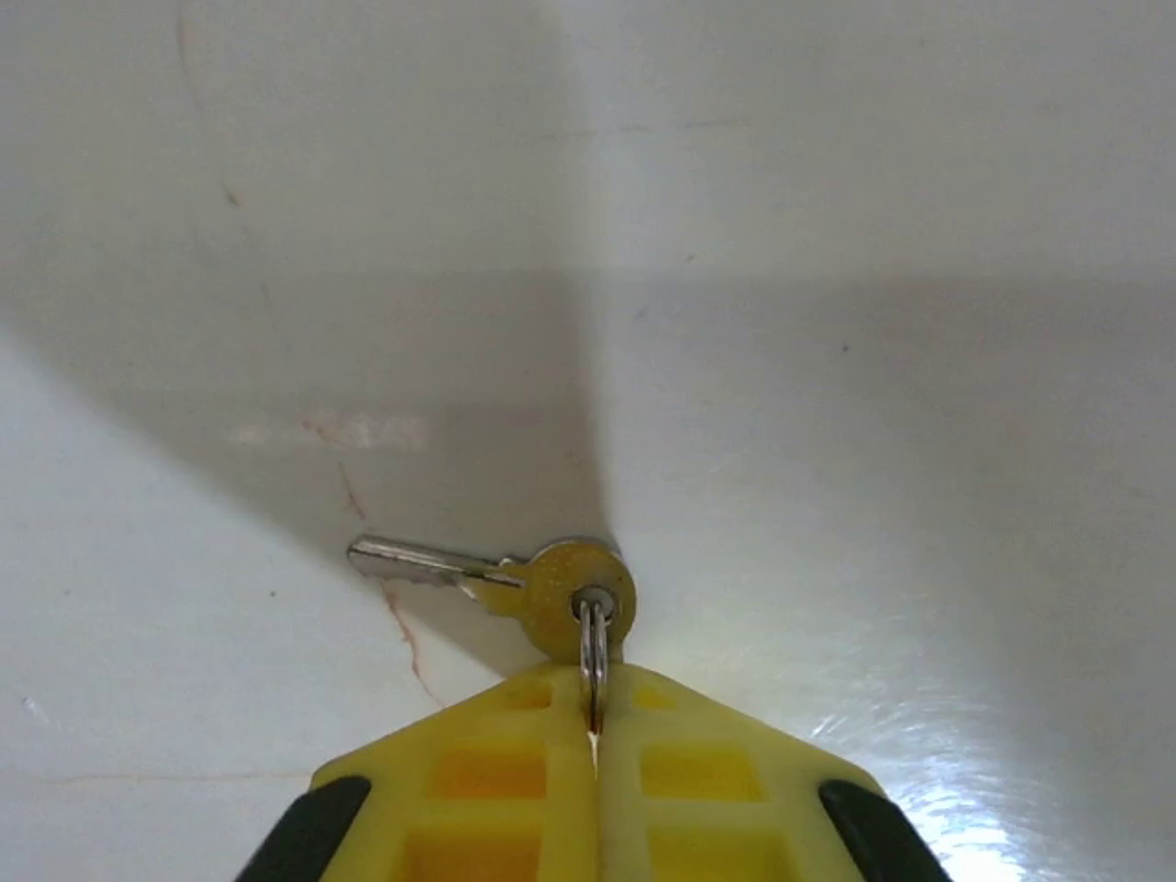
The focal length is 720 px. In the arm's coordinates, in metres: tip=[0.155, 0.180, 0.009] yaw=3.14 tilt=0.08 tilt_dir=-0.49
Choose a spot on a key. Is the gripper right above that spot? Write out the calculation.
Key: at (497, 577)
Going straight down, the gripper lands at: (594, 699)
Gap right in the image ≈ -0.012 m
Gap up in the image ≈ 0.020 m
Image right, in the arm's axes = (cos(yaw), sin(yaw)) = (cos(3.14), sin(3.14)) = (-1.000, 0.002)
Image up, in the arm's axes = (-sin(yaw), cos(yaw)) = (-0.002, -1.000)
Move = gap right * image right + gap up * image up = -0.012 * (-1.000, 0.002) + 0.020 * (-0.002, -1.000) = (0.012, -0.020) m
Target = tip + move = (0.155, 0.180) + (0.012, -0.020) = (0.167, 0.160) m
Length of the move = sqrt(0.012^2 + (-0.020)^2) = 0.023 m
Lined up (within 0.02 m)? 0.023 >= 0.02, so no
